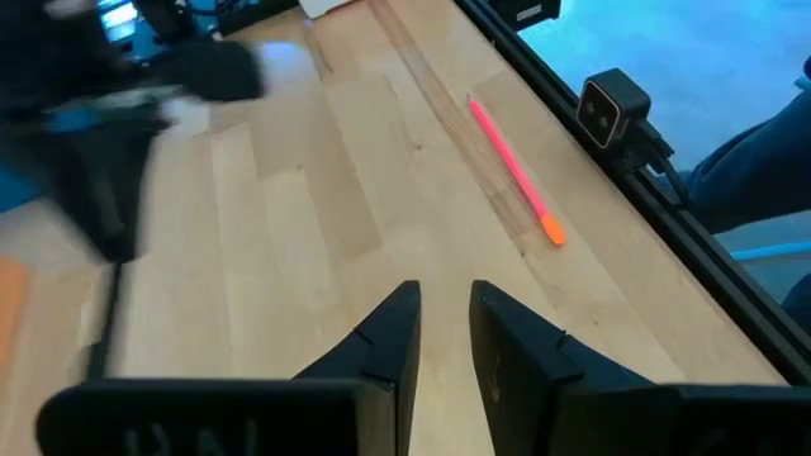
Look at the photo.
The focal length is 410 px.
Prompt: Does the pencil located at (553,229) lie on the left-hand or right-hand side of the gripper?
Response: My answer: right.

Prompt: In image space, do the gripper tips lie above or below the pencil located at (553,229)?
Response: In the image, the gripper tips are below the pencil located at (553,229).

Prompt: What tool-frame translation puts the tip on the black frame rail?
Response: You'd move 0.214 m to the right, 0.087 m down and 0.119 m forward.

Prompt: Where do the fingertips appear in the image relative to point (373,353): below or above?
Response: The fingertips appear above point (373,353) in the image.

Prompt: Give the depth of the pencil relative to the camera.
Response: 0.311 m or so.

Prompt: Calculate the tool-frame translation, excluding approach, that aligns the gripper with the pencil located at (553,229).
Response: To line the gripper up with the pencil located at (553,229) in its own frame, it should move 0.099 m to the right and 0.049 m down.

